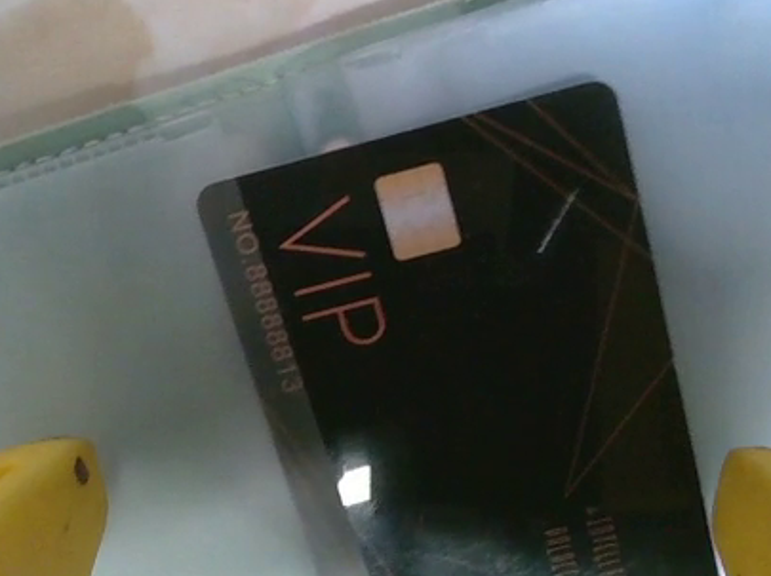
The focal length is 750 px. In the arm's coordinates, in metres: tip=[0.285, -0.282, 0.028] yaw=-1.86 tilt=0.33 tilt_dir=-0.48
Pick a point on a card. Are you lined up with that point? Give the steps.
Card: pixel (440, 286)
Going straight down, the gripper lands at: (408, 460)
Error right in the picture ≈ 0.004 m
Error up in the picture ≈ 0.024 m
Picture right, in the arm's axes = (cos(yaw), sin(yaw)) = (cos(-1.86), sin(-1.86)) = (-0.285, -0.958)
Picture up, in the arm's axes = (-sin(yaw), cos(yaw)) = (0.958, -0.285)
Move = error right × picture right + error up × picture up = 0.004 × (-0.285, -0.958) + 0.024 × (0.958, -0.285) = (0.022, -0.011) m
Target = tip + move = (0.285, -0.282) + (0.022, -0.011) = (0.307, -0.293) m
Distance to move = √(0.022² + (-0.011)²) = 0.025 m
Lined up (within 0.02 m)? 0.025 ≥ 0.02, so no
